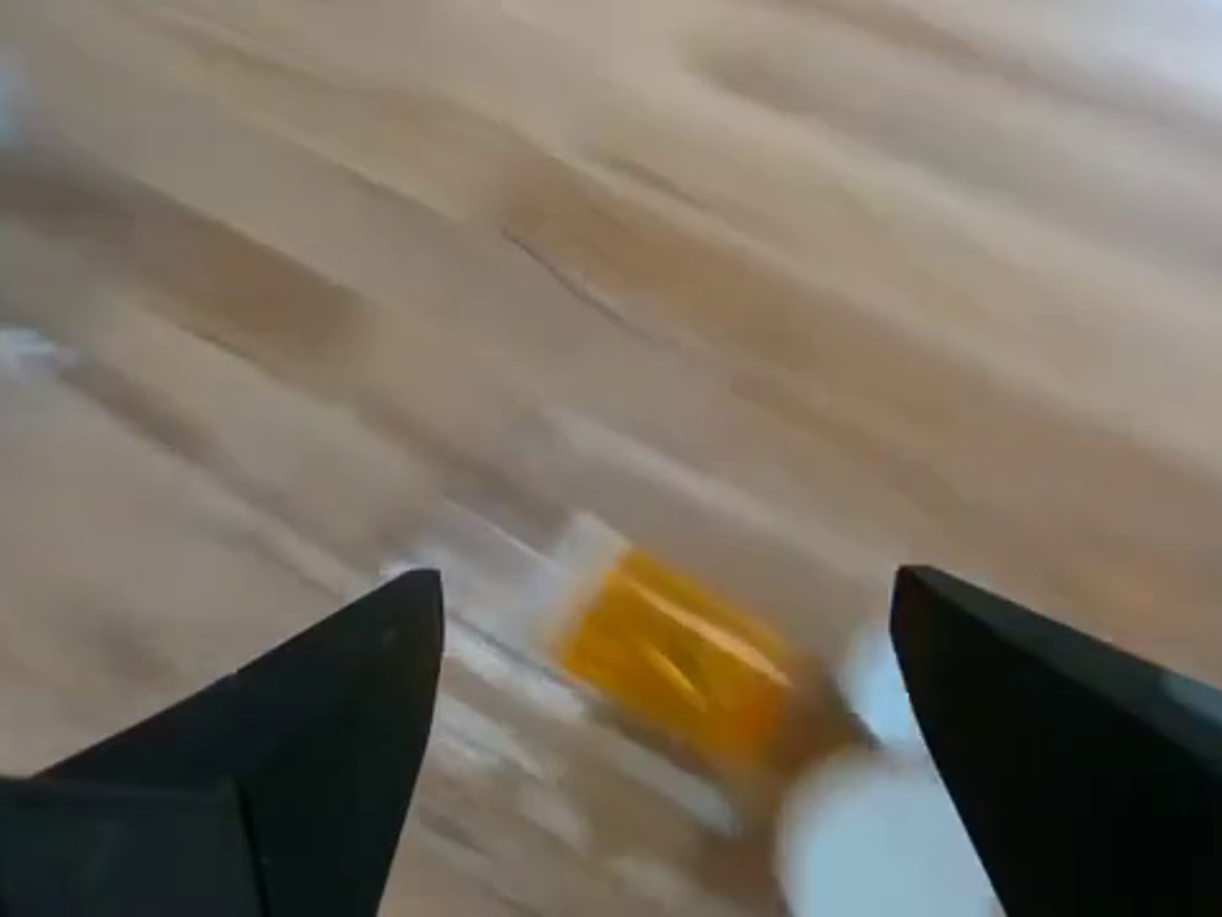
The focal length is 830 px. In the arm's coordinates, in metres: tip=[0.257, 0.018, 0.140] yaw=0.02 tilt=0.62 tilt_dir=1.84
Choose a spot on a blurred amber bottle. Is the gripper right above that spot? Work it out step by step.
Blurred amber bottle: at (675, 666)
Going straight down, the gripper lands at: (719, 631)
Error right in the picture: about -0.013 m
Error up in the picture: about -0.011 m
Picture right, in the arm's axes = (cos(yaw), sin(yaw)) = (cos(0.02), sin(0.02)) = (1.000, 0.020)
Picture up, in the arm's axes = (-sin(yaw), cos(yaw)) = (-0.020, 1.000)
Move = error right * picture right + error up * picture up = -0.013 * (1.000, 0.020) + (-0.011) * (-0.020, 1.000) = (-0.013, -0.011) m
New position = tip + move = (0.257, 0.018) + (-0.013, -0.011) = (0.244, 0.007) m
Length of the move = sqrt((-0.013)^2 + (-0.011)^2) = 0.017 m
Lined up (within 0.02 m)? 0.017 < 0.02, so yes
